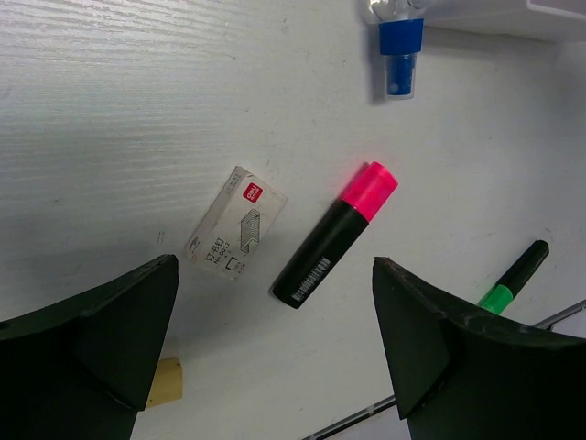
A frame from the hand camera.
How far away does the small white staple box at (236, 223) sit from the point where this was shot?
Roughly 18.5 centimetres.
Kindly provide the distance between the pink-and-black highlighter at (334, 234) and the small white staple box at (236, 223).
Roughly 6.8 centimetres.
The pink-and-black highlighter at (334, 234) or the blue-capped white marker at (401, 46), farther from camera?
The pink-and-black highlighter.
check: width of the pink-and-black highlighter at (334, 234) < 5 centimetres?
Yes.
